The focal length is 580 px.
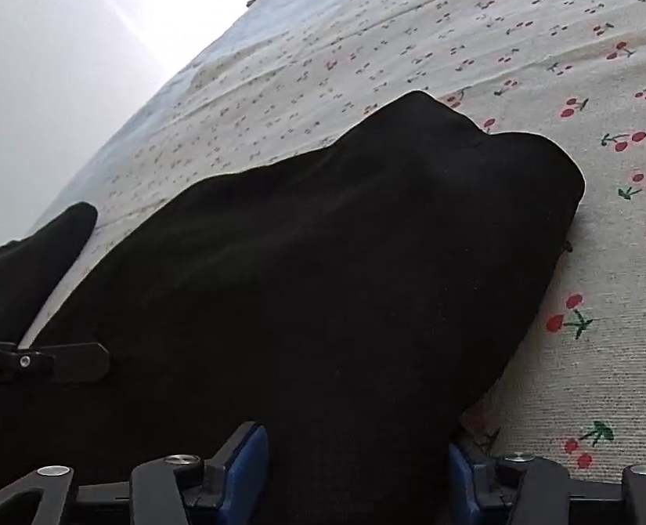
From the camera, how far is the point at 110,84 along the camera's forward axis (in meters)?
1.636

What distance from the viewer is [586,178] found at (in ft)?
0.602

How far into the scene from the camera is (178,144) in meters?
0.622

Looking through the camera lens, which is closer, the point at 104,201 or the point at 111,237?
the point at 111,237

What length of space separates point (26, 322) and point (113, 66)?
4.452 ft

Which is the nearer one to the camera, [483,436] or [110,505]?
[110,505]

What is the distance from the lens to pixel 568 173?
0.531 feet

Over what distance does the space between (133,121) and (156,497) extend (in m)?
0.959

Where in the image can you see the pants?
(310,268)

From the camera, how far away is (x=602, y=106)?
206 millimetres

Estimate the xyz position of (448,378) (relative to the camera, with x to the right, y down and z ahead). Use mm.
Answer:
(28, 26, 129)

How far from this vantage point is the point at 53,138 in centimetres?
150.2

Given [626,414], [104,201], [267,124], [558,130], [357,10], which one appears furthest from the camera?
[104,201]

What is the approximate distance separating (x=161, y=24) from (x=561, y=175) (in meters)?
1.888

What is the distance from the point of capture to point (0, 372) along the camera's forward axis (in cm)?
20.2

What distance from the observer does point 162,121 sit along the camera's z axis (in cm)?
78.1

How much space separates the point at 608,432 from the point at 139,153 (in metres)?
0.705

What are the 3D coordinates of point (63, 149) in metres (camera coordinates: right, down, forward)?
(-0.740, -0.327, 1.524)
